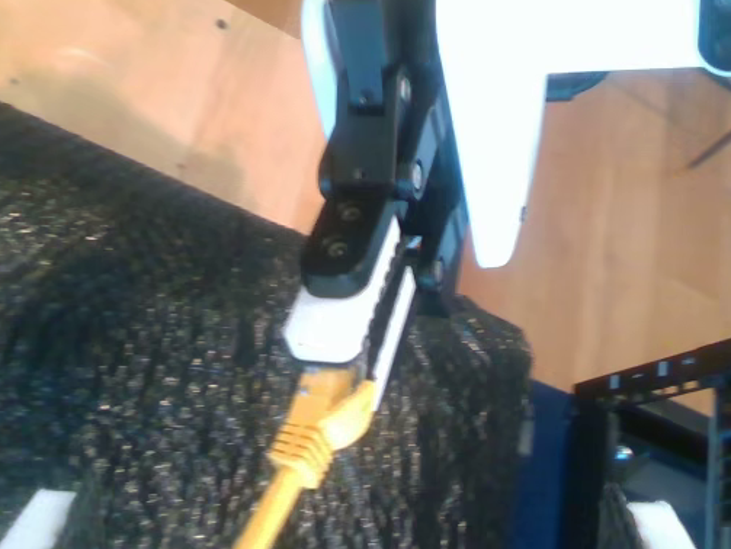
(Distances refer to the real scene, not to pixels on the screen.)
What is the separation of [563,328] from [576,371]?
91 mm

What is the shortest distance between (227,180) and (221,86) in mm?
77

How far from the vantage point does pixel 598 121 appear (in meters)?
2.09

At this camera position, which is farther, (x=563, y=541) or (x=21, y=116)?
(x=563, y=541)

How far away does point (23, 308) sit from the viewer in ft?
1.44

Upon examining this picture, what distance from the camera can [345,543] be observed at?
499mm

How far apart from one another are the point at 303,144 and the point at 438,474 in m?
0.29

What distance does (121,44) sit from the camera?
2.104 feet

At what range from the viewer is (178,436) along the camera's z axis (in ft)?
1.52

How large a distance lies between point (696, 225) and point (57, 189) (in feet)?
6.49

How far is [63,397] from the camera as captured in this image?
1.440 feet

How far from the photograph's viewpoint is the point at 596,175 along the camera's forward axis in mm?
2039

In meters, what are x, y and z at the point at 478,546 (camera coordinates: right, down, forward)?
(0.070, 0.169, 0.547)

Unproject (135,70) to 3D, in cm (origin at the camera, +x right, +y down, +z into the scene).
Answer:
(-16.5, -14.7, 64.1)

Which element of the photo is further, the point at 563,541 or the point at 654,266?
the point at 654,266

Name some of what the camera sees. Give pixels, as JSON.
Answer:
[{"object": "plug", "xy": [326, 419]}]

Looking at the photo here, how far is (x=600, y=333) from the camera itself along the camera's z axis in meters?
1.92

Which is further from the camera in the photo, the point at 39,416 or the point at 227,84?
the point at 227,84
